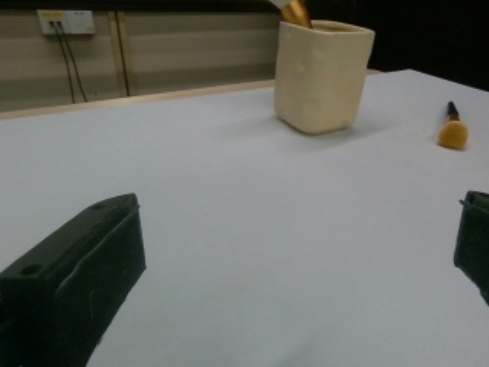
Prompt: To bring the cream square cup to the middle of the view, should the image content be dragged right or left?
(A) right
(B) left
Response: B

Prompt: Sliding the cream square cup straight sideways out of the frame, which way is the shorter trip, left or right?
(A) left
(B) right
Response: B

